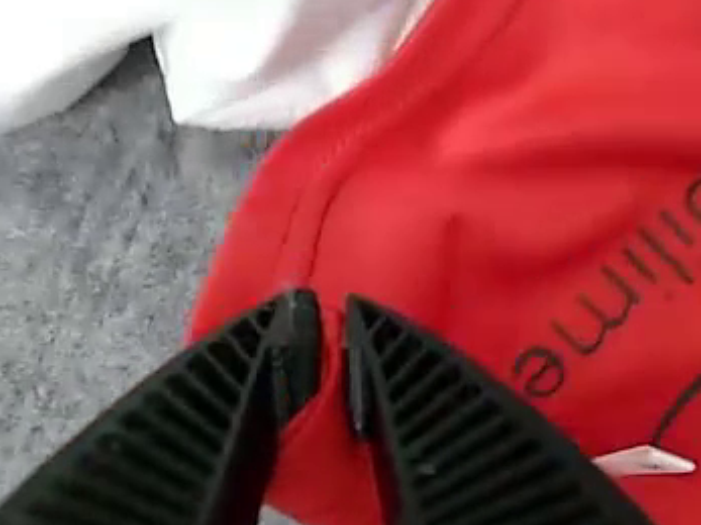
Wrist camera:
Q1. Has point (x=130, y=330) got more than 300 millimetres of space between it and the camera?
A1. No.

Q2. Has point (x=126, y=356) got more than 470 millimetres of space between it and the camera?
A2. No.

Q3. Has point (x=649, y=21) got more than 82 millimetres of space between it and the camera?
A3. Yes.

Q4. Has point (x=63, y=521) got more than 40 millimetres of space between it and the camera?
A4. Yes.

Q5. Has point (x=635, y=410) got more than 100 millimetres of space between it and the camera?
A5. Yes.

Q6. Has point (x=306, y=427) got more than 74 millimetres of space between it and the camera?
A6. Yes.

